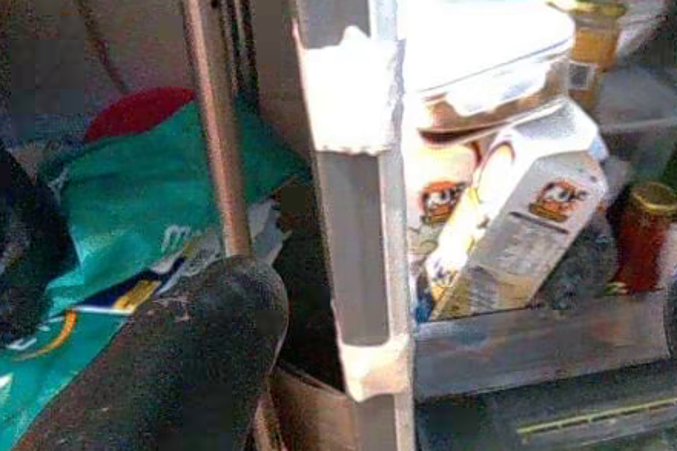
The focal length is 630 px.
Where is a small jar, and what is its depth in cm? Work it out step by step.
Position in the image: (651, 207)
Edge pixels: (627, 292), (658, 183)
Apparent size = sqrt((658 - 627)**2 + (292 - 183)**2) = 113 px
Physical size ~ 9.7 cm
Depth = focal length * physical size / apparent size = 630 * 9.7 / 113 = 54.1 cm
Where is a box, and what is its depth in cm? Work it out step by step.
Position in the image: (536, 190)
Edge pixels: (463, 315), (581, 112)
Apparent size = sqrt((581 - 463)**2 + (315 - 112)**2) = 235 px
Physical size ~ 18.1 cm
Depth = focal length * physical size / apparent size = 630 * 18.1 / 235 = 48.5 cm
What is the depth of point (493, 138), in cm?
48.6
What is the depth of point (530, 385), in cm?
58.6
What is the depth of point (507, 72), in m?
0.418
